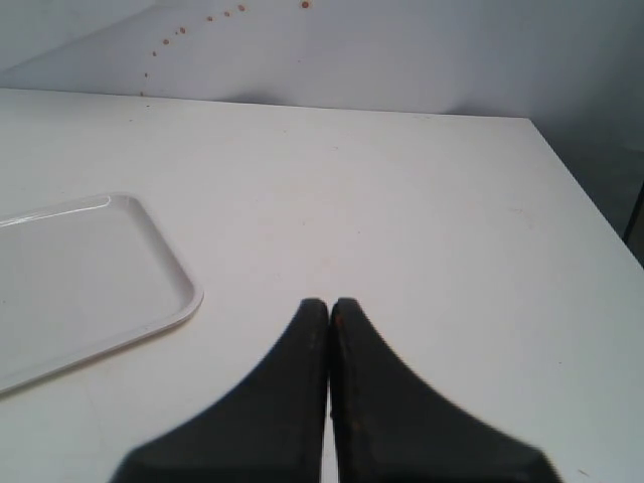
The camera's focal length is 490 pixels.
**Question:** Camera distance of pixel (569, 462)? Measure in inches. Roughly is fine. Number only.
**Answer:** 11

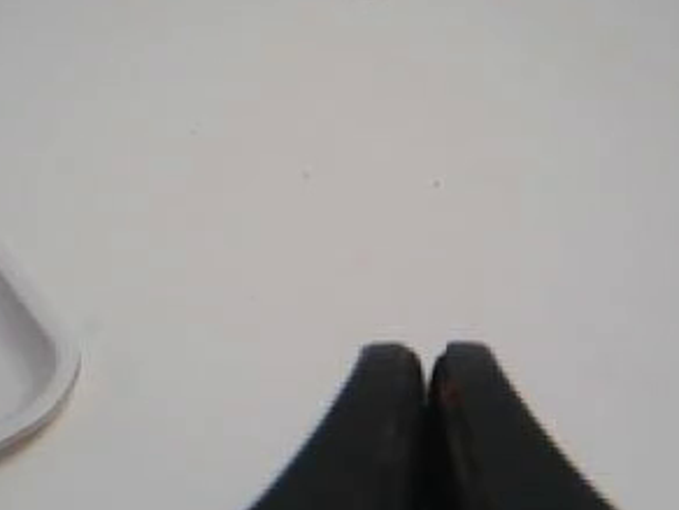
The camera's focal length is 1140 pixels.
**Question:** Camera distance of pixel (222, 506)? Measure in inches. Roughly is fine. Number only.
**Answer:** 13

